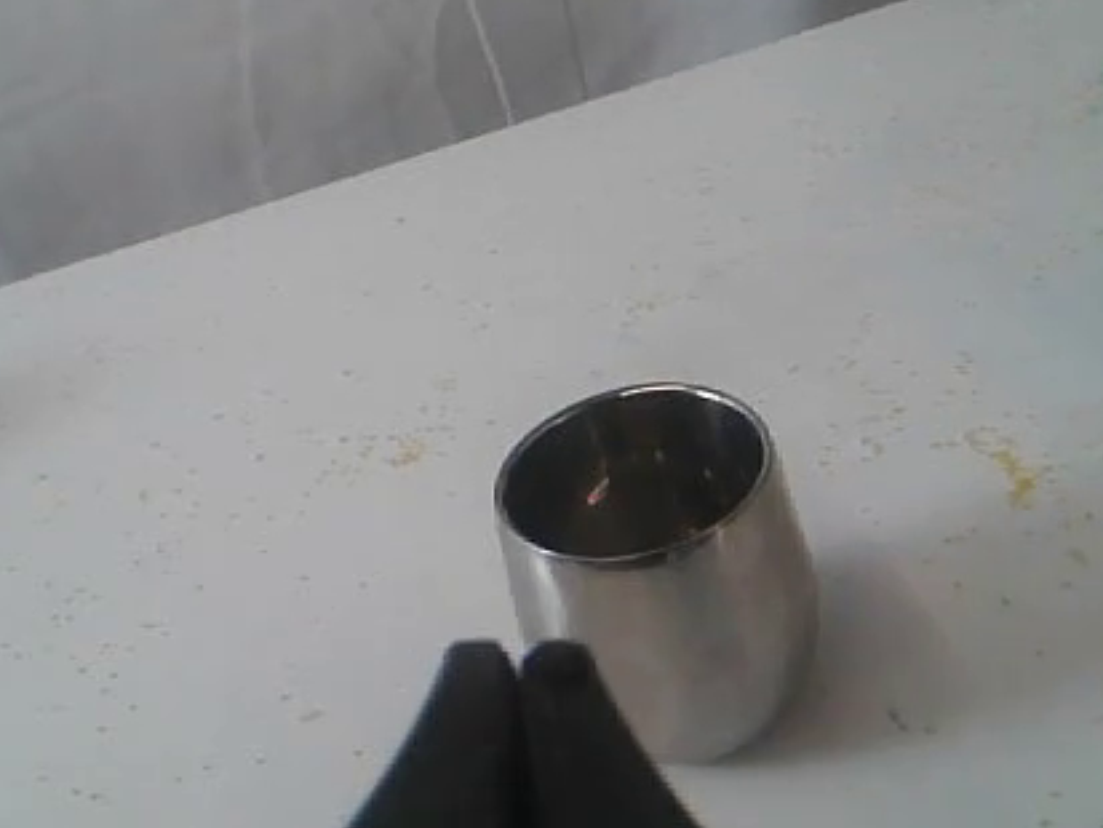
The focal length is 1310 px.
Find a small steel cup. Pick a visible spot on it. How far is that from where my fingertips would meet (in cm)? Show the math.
Where the fingertips would meet: pixel (516, 737), depth: about 12.0 cm
Small steel cup: pixel (660, 562), depth: about 28.6 cm
Forward = object depth - fingertip depth = 28.6 - 12.0 = 16.6 cm
Right of the fingertips: about 3.4 cm
Down from the fingertips: about 0.6 cm
Distance = sqrt(forward^2 + right^2 + down^2) = sqrt(16.6^2 + 3.4^2 + 0.6^2) = 17.0 cm
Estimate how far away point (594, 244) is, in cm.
58.2
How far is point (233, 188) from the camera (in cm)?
80.5
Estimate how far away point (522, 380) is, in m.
0.499
